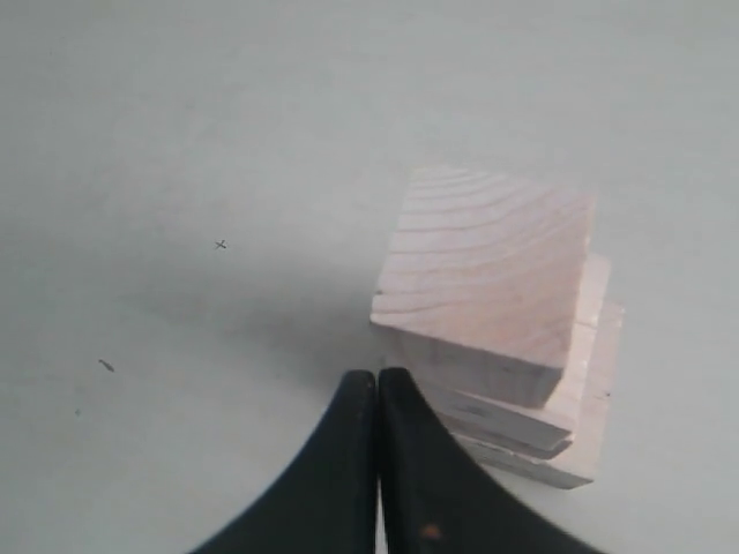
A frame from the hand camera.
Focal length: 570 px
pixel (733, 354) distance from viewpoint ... 313mm.
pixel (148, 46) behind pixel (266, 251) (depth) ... 104mm.
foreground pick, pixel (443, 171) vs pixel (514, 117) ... Pixel (443, 171).
